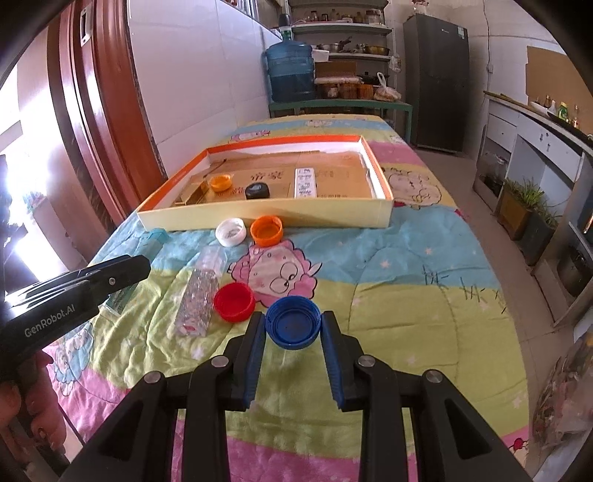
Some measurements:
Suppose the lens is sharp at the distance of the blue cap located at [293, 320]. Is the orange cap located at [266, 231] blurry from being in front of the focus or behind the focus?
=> behind the focus
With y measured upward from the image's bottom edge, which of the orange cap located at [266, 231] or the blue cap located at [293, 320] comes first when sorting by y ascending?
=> the blue cap
